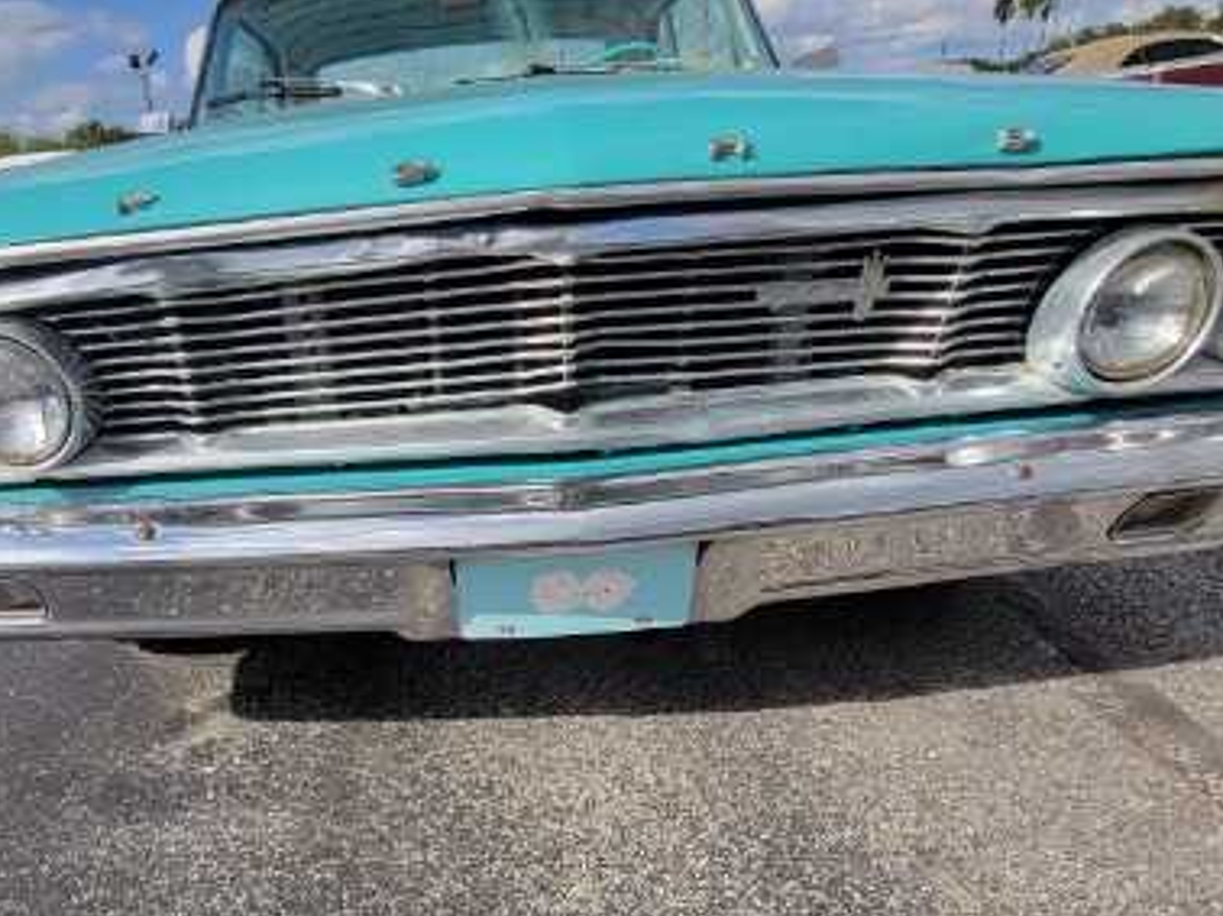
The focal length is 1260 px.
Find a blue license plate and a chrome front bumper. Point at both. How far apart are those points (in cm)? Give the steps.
Blue license plate: pixel (574, 593), depth ≈ 157.2 cm
Chrome front bumper: pixel (606, 509), depth ≈ 151.1 cm
Offset in the image plane ≈ 10.5 cm
Depth offset = 157.2 − 151.1 = 6.1 cm
Straight-line distance = √(offset in the image plane² + depth offset²) = √(10.5² + 6.1²) = 12.1 cm
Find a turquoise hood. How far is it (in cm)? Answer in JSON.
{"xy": [577, 150], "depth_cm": 143.0}
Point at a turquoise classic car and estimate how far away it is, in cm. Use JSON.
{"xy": [574, 322], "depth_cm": 152.1}
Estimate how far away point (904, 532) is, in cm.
155.0
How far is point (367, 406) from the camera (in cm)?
161.8
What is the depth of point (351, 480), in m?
1.582
